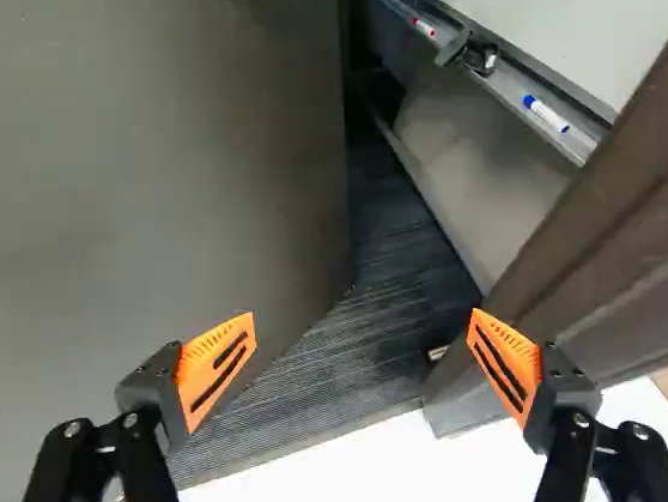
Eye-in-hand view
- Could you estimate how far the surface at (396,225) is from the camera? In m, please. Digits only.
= 1.247
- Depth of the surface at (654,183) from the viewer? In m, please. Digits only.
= 0.148
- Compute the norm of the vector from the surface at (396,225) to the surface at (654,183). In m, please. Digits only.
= 1.105
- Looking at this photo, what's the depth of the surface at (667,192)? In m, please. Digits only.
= 0.144
